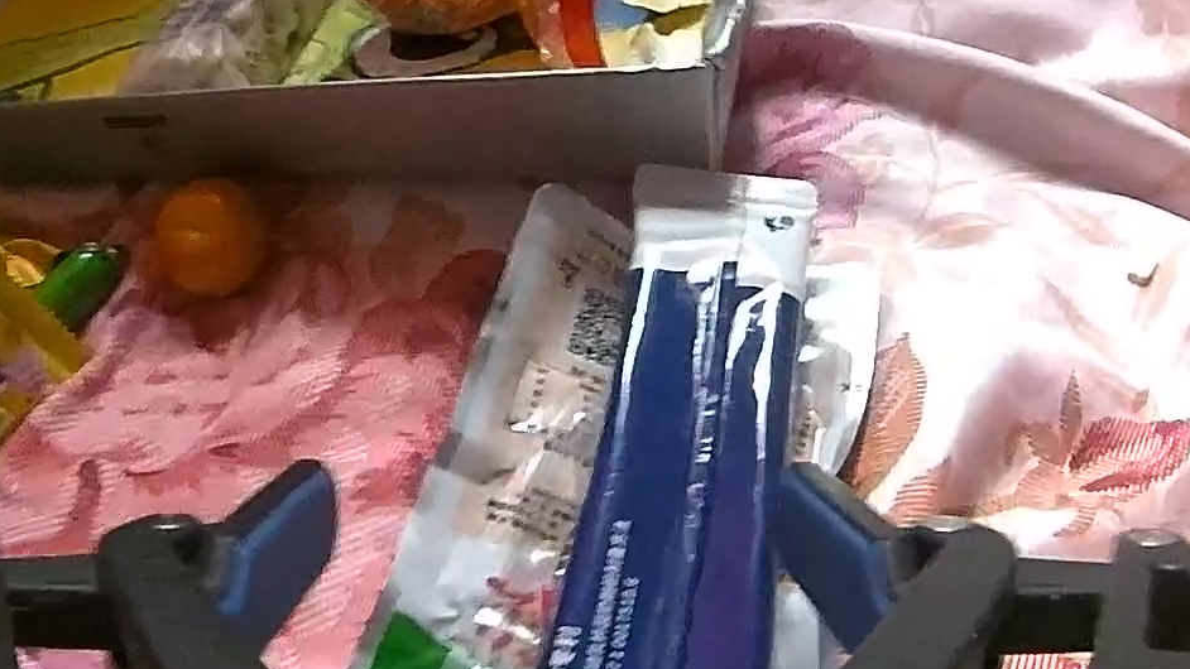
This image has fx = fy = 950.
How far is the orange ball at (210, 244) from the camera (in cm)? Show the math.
Physical size ≈ 3.3 cm
Edge pixels: (210, 181), (210, 294)
Size in the image = 294 - 181 = 113 px
Depth = focal length * physical size / size in the image = 950 * 3.3 / 113 = 27.7 cm
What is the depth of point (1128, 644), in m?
0.064
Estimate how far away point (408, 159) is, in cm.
26.2
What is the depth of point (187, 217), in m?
0.256
